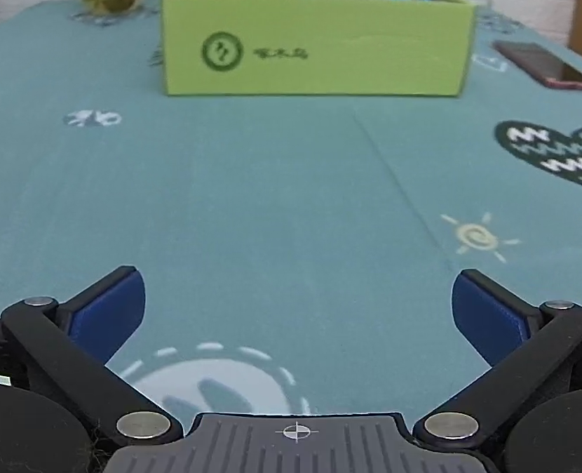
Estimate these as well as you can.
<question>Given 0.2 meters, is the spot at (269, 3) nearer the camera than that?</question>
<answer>no</answer>
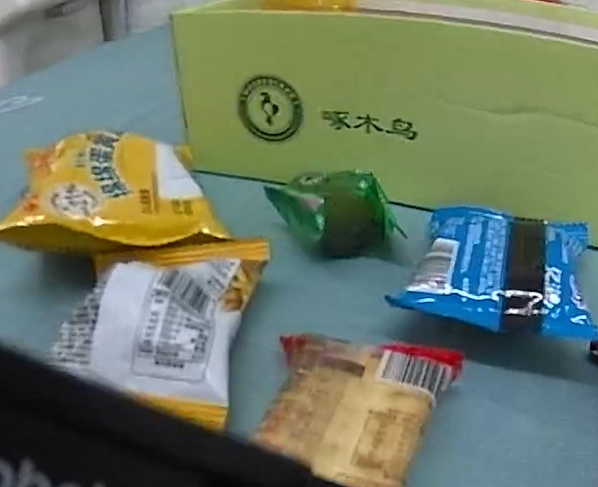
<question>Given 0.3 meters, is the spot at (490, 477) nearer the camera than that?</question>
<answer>yes</answer>
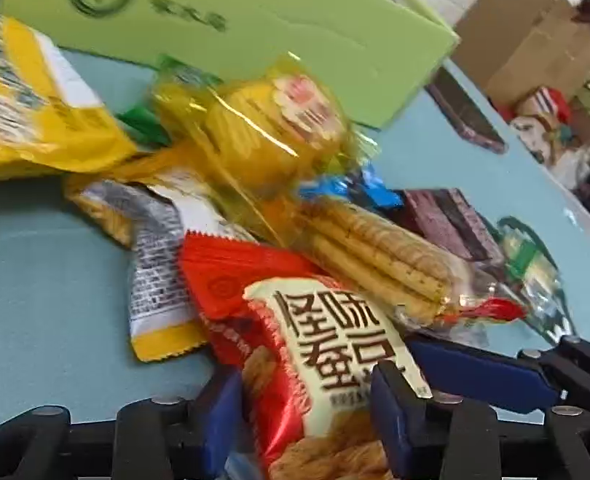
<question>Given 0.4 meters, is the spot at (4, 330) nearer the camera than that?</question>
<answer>yes</answer>
